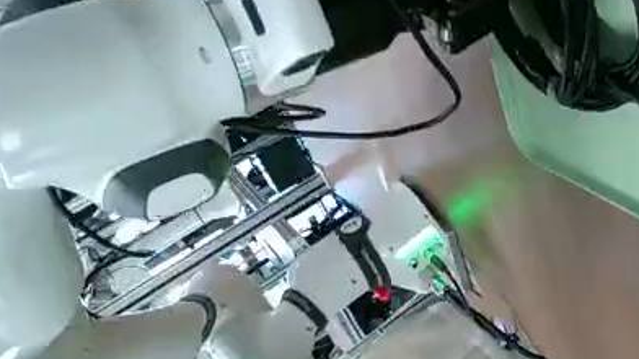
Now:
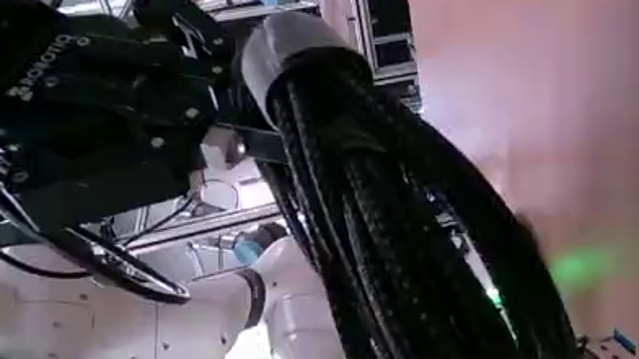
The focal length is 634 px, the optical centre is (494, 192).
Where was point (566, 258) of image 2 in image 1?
[457, 202]
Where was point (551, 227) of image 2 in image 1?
[437, 182]
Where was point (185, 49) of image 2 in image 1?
moved
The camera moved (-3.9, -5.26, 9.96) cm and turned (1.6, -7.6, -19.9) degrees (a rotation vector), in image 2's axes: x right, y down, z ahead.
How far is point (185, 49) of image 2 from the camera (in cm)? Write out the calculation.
Match in image 1: it moved, so can't triangulate
Estimated depth ≈ 30.7 cm
